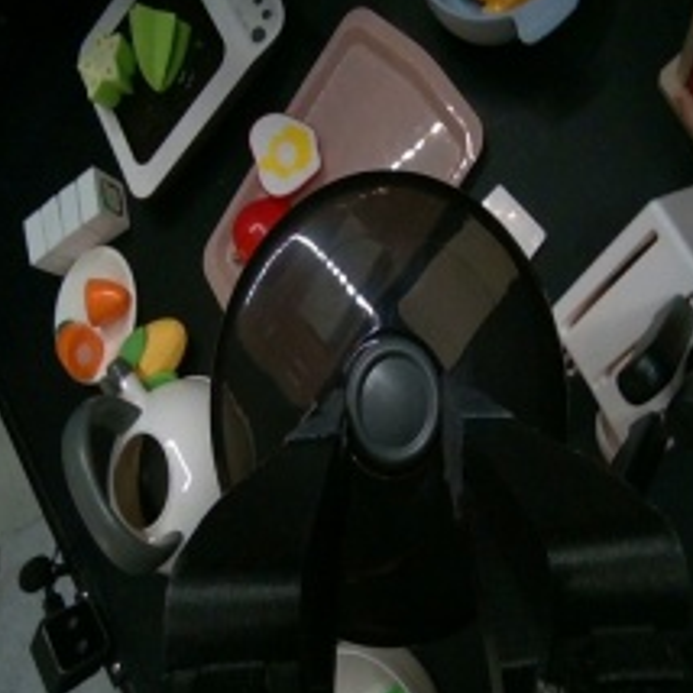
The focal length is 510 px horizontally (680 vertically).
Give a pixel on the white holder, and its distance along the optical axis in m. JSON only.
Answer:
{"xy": [636, 306], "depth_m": 0.227}

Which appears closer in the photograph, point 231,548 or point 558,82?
point 231,548

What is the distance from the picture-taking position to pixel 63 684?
42.5 centimetres

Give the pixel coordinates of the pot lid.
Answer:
(364, 276)

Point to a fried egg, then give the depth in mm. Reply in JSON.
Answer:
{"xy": [286, 153], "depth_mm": 408}

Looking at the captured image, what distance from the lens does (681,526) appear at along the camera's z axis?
0.951 feet

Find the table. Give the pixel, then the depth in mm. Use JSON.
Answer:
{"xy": [623, 134], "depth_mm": 332}

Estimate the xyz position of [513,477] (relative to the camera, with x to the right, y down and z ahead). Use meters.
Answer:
(0.030, 0.018, 0.090)

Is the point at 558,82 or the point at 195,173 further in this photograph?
the point at 195,173

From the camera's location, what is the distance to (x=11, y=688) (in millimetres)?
635

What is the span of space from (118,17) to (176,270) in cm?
19.3

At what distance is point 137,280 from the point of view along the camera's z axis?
0.486 meters

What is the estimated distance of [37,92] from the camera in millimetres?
581

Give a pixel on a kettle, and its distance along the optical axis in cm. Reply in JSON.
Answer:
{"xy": [153, 458], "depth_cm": 38.8}

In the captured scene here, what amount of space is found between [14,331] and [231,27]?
1.093ft

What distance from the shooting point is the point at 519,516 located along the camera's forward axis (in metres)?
0.083

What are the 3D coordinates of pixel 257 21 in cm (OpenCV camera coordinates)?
(-7.5, -20.6, 43.2)

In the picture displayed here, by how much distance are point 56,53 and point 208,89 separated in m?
0.260

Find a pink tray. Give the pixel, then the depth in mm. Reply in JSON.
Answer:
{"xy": [364, 102], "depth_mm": 413}

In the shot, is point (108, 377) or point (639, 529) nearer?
point (639, 529)

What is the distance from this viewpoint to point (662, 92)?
31.8cm

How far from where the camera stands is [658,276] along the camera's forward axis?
22.3 cm

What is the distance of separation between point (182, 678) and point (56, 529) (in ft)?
1.645
